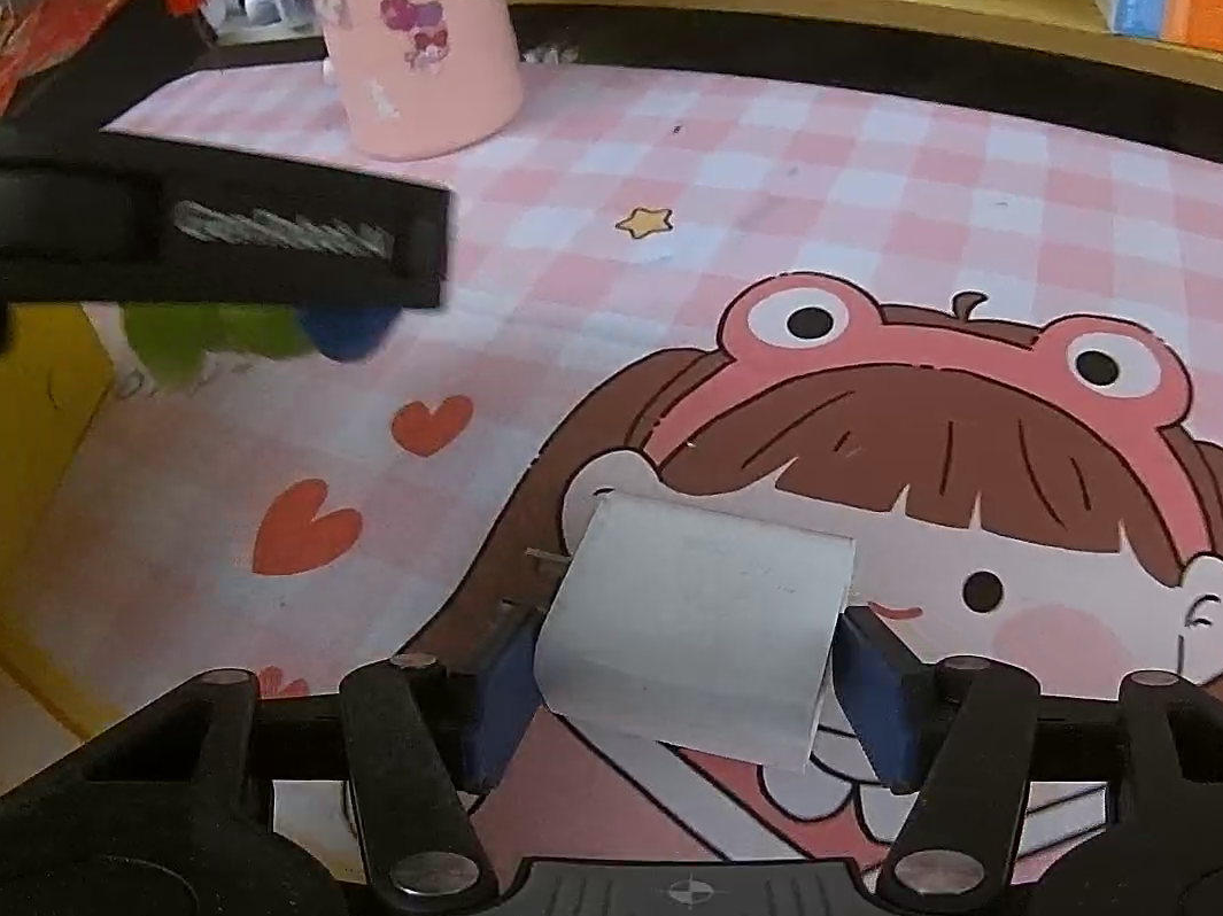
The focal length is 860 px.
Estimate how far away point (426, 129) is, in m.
0.346
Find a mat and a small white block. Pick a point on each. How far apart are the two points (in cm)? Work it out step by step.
Mat: pixel (946, 209), depth ≈ 28.8 cm
Small white block: pixel (705, 634), depth ≈ 13.5 cm
Offset in the image plane ≈ 14.1 cm
Depth offset = 28.8 - 13.5 = 15.3 cm
Total distance = sqrt(offset in the image plane^2 + depth offset^2) = sqrt(14.1^2 + 15.3^2) = 20.8 cm
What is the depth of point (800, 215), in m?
0.293
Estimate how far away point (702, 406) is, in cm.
23.2
